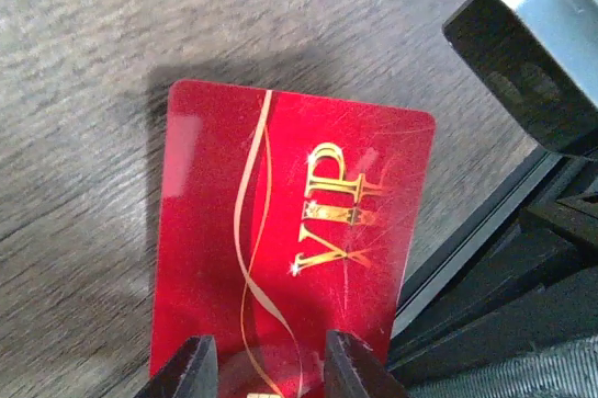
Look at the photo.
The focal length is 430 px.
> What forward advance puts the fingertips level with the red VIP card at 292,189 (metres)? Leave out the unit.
0.011
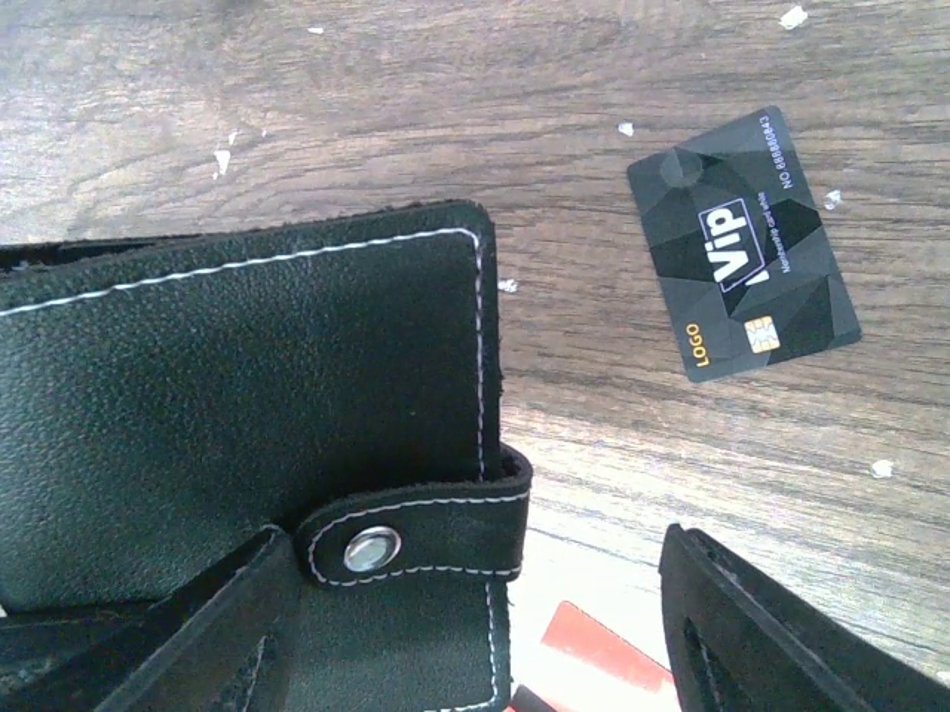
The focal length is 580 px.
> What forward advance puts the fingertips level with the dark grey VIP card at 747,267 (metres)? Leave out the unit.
0.119
